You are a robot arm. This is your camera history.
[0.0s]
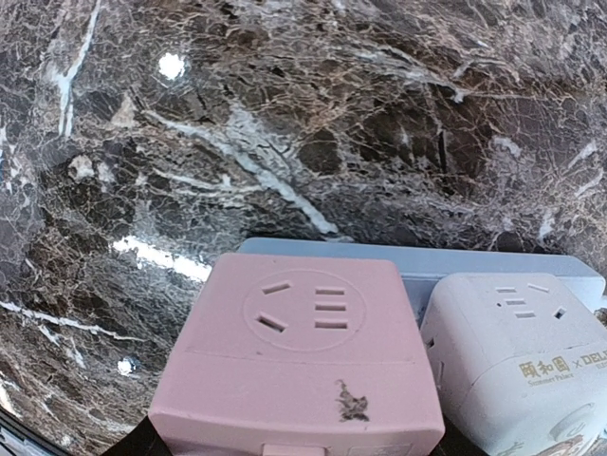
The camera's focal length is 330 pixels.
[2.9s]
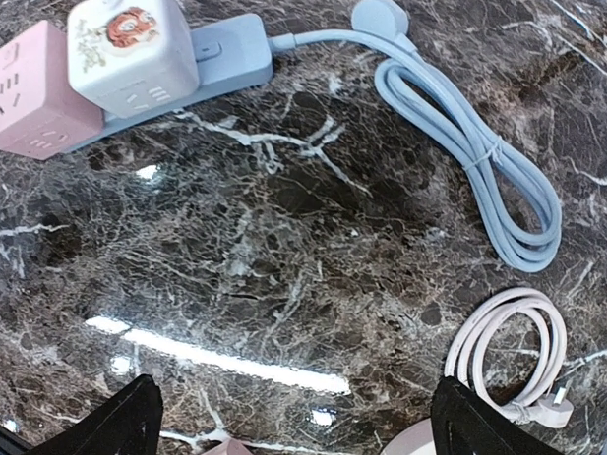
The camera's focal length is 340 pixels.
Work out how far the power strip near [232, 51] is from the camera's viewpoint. 18.4 cm
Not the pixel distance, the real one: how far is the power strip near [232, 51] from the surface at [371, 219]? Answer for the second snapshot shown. 13.7 cm
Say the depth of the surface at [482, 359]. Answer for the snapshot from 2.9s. 20.3 cm
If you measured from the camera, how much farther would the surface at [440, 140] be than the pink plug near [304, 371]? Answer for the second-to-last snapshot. 5.5 cm
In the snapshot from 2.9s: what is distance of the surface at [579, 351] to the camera 21.7 cm
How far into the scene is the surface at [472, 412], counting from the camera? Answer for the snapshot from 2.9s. 7.0 cm
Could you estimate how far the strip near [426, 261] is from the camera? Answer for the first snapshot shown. 11.5 cm
